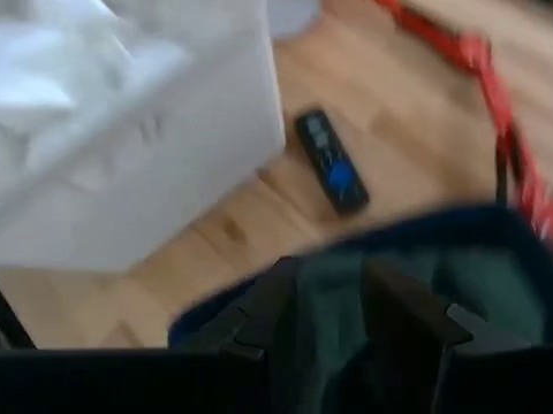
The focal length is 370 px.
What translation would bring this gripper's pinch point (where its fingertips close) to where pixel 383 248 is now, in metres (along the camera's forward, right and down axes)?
(0.250, 0.088, 0.022)

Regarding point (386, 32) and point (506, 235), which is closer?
point (506, 235)

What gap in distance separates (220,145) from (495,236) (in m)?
0.273

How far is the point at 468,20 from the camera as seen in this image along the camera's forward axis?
0.477 meters

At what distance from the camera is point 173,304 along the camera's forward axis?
1.406 feet

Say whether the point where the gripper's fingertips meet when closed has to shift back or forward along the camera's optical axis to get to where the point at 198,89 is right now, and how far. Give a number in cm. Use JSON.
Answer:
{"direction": "forward", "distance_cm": 19.0}

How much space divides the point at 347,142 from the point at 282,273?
1.263 ft

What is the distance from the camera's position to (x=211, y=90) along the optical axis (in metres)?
0.307

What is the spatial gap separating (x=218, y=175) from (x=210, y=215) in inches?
2.74

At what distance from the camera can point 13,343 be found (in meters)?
0.451

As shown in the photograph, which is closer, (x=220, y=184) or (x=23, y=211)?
(x=23, y=211)

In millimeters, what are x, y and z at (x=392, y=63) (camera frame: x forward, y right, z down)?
(478, 152, -187)

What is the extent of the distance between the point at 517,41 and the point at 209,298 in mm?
489

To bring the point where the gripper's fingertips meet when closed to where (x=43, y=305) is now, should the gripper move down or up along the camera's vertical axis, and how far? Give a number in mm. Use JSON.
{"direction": "down", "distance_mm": 100}

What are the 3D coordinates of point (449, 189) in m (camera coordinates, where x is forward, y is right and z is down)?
(0.408, 0.195, -0.020)

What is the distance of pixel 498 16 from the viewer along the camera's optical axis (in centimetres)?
47.0

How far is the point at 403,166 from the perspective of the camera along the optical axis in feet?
1.406

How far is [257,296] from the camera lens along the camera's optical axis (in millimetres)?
77

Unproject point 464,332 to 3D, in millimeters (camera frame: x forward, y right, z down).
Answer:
(61, 32, 21)

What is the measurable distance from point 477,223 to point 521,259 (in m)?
0.047

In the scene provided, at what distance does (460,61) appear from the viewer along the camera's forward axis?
0.433 m

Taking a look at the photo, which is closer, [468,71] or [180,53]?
[180,53]

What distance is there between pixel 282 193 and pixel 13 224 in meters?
0.262

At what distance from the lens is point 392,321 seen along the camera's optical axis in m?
0.079

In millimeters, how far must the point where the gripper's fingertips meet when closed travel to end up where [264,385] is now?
59
